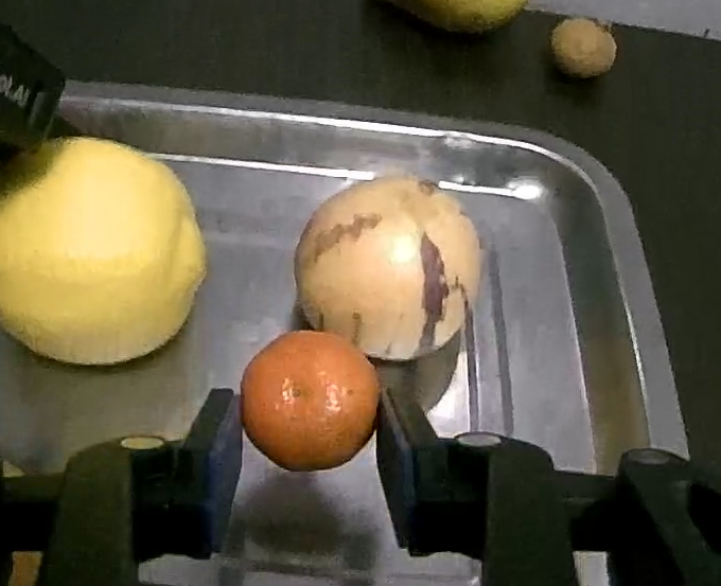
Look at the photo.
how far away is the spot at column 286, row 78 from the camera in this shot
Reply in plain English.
Looks like 28.2cm.

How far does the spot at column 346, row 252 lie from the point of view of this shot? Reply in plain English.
It's about 18.5cm away.

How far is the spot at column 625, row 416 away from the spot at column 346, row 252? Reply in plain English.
About 8.3cm, straight-line.

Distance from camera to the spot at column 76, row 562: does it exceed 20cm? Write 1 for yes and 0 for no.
0

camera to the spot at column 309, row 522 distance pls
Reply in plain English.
Depth: 17.4cm.

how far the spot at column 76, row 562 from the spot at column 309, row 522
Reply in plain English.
Roughly 10.8cm in a straight line.

